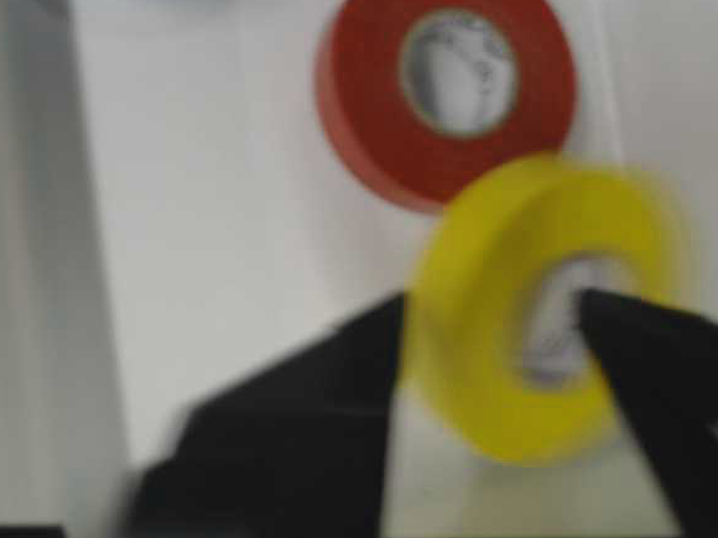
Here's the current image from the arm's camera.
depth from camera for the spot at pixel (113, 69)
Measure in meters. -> 0.219 m
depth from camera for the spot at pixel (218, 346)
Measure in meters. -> 0.220 m
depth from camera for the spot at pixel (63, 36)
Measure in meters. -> 0.216 m
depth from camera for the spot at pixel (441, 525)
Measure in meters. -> 0.228 m
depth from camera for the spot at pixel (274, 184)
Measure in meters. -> 0.229 m
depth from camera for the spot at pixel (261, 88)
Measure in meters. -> 0.230 m
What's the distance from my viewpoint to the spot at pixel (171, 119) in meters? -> 0.222 m
